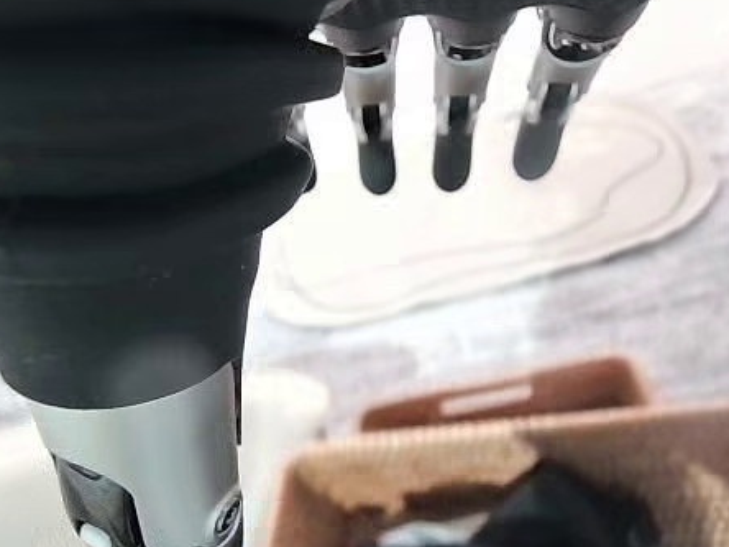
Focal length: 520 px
Seen from the camera, pixel (370, 38) lies at a depth of 0.111 metres.
Pixel (302, 311) has a depth from the camera of 0.820 metres.
Pixel (449, 375) is at a depth of 0.658 metres.
Going straight from pixel (370, 38) to pixel (585, 312) covers 0.635 metres.
Of the pair pixel (414, 306) and pixel (588, 81), the one farther out is pixel (414, 306).
Looking through the camera, pixel (585, 312) is about 0.668 metres away.
In this image, the depth of pixel (207, 399) is roughly 0.076 metres.
